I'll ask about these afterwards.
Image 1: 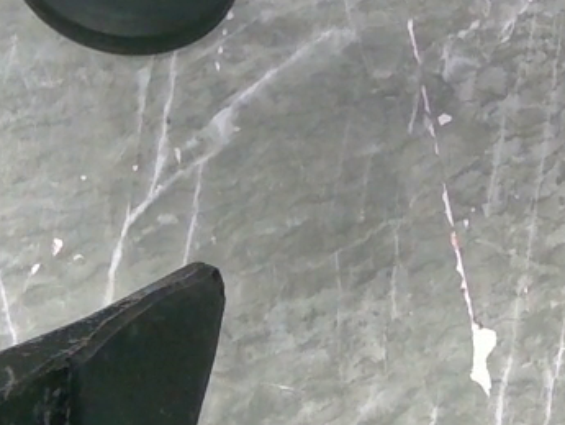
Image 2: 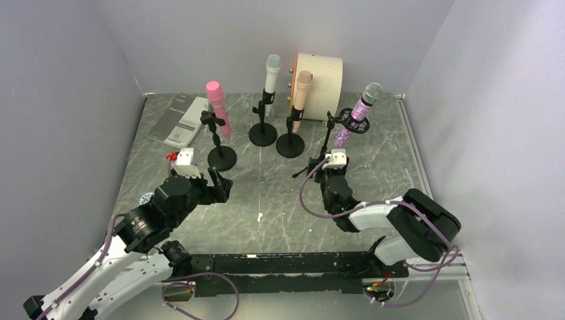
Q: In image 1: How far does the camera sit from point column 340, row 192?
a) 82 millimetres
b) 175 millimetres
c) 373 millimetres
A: c) 373 millimetres
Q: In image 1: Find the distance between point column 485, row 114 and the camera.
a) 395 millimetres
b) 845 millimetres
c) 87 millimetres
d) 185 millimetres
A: a) 395 millimetres
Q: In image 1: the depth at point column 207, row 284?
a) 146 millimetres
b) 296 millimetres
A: a) 146 millimetres
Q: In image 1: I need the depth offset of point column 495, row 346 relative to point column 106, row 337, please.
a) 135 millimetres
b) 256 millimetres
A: b) 256 millimetres
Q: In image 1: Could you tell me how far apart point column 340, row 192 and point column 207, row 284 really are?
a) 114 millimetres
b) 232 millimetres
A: b) 232 millimetres
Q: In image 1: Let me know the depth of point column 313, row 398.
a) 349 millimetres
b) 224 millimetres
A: a) 349 millimetres
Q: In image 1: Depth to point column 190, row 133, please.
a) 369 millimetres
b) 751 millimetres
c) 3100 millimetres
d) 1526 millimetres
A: a) 369 millimetres
